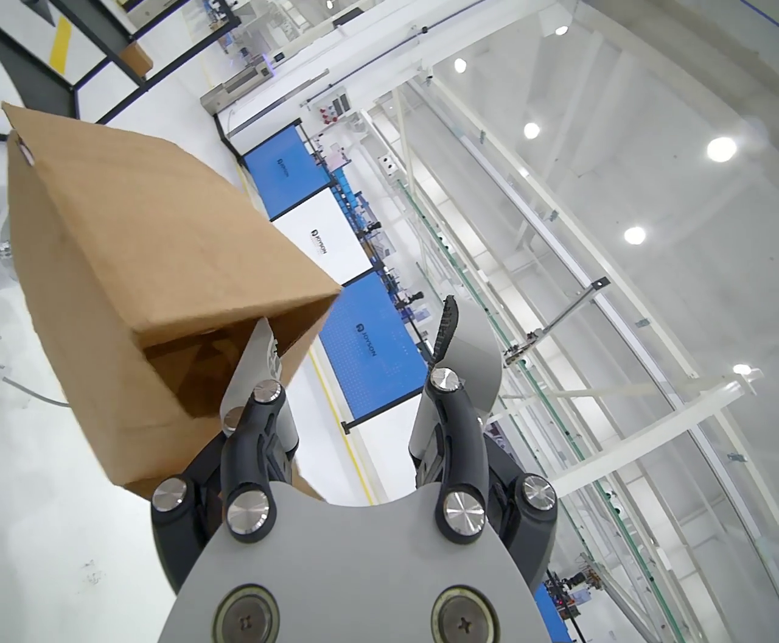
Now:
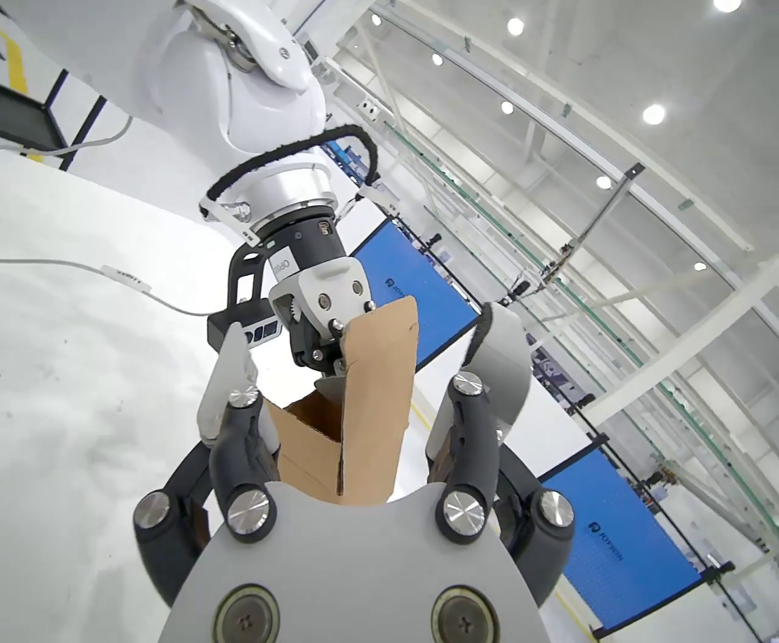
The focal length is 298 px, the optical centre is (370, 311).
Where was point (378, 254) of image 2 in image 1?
[357, 298]
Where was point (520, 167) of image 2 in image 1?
[510, 252]
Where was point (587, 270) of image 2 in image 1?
[551, 360]
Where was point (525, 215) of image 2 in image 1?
[505, 295]
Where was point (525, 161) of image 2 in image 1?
[515, 247]
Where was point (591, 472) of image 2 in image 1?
hidden
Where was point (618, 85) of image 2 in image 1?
[606, 203]
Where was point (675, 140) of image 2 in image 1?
[648, 263]
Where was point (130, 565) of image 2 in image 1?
out of view
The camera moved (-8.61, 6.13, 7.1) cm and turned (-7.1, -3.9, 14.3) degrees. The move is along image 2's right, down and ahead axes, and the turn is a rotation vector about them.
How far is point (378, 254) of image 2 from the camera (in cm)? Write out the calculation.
Match in image 1: (357, 298)
Lens distortion: small
Corrected for the turn = (357, 298) rotated by (7.1, 3.9, -14.3) degrees = (370, 262)
Parallax in x = 370 − 378 = -8 px, too small to triangulate
Depth by eye ≈ 296.3 cm
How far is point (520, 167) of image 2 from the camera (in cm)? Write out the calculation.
Match in image 1: (510, 252)
Lens distortion: small
Corrected for the turn = (510, 252) rotated by (7.1, 3.9, -14.3) degrees = (516, 172)
Parallax in y = 172 − 167 = 5 px, too small to triangulate
Depth by eye ≈ 444.5 cm
